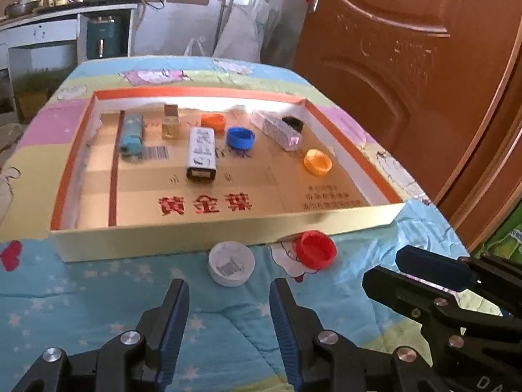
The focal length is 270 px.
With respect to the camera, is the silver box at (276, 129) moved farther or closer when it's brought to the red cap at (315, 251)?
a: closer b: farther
a: closer
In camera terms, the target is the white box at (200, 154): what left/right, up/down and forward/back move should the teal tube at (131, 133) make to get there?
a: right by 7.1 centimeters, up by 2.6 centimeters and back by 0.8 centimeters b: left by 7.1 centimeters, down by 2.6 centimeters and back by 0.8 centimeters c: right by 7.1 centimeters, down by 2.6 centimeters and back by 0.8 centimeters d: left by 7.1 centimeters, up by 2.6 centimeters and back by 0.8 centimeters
c: right by 7.1 centimeters, down by 2.6 centimeters and back by 0.8 centimeters
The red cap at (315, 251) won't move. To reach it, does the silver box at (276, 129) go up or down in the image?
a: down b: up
a: down
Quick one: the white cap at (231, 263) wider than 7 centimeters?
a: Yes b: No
b: No
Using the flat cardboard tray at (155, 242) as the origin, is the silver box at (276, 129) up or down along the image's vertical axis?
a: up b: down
a: up
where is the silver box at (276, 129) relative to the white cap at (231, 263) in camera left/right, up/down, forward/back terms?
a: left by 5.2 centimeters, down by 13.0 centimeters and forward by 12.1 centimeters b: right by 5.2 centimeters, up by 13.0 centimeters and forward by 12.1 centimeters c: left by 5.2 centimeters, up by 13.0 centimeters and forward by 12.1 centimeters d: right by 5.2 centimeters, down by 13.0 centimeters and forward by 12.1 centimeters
b: right by 5.2 centimeters, up by 13.0 centimeters and forward by 12.1 centimeters
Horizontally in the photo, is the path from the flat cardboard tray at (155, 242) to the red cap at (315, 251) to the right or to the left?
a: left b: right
b: right
